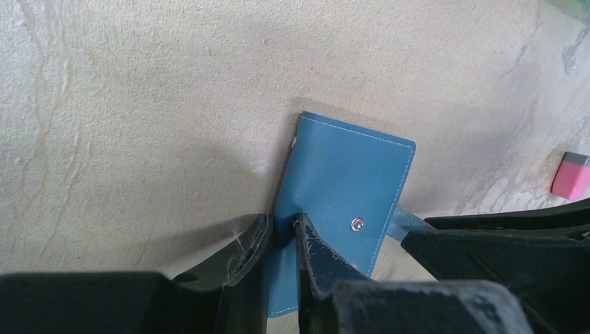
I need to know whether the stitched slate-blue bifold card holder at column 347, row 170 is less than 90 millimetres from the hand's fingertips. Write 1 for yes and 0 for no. 1
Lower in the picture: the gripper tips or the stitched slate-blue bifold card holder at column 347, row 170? the gripper tips
